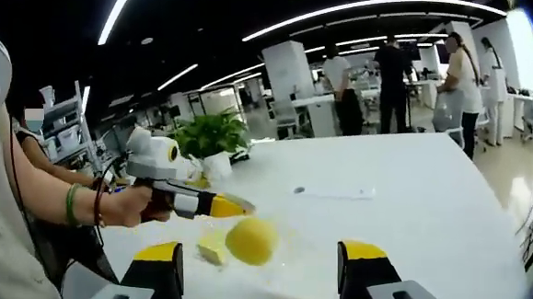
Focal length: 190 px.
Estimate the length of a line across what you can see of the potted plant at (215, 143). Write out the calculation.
True size ≈ 30.9 cm
Edges: (200, 116), (231, 171)
Size in pixels = √((231 − 200)² + (171 − 116)²) = 63 px
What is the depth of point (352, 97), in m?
2.369
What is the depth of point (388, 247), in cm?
31.5
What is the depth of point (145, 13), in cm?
187.6
